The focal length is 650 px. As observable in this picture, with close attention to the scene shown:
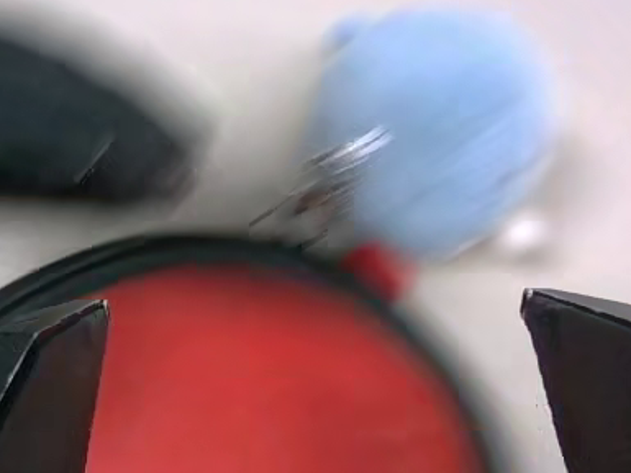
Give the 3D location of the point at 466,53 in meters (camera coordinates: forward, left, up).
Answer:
(0.196, -0.044, 0.054)

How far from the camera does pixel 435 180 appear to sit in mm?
196

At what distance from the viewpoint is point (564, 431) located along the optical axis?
0.094 meters

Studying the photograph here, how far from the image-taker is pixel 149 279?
20.4 centimetres

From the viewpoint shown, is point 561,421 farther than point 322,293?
No

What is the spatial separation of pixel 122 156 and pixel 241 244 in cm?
10.1

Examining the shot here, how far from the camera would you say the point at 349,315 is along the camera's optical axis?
0.202 m

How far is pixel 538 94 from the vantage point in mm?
198

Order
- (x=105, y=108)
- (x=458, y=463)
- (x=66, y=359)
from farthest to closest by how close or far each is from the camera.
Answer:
(x=458, y=463) > (x=105, y=108) > (x=66, y=359)

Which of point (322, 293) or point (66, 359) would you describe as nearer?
point (66, 359)

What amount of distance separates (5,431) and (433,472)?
135 mm

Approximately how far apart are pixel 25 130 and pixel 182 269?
0.103 meters

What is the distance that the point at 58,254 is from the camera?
22.4 cm

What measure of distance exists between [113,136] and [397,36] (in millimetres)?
114

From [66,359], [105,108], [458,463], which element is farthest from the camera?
[458,463]

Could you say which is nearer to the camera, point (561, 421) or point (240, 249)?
point (561, 421)

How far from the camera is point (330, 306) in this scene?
20.3 centimetres

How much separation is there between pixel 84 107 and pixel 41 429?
0.210 feet

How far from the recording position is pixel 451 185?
0.644 ft

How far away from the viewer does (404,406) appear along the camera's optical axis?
185 mm

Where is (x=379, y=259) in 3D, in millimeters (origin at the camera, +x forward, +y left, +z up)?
(211, -20, -7)

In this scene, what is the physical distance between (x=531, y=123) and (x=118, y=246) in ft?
0.437

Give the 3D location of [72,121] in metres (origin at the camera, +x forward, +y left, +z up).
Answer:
(0.112, 0.043, 0.021)
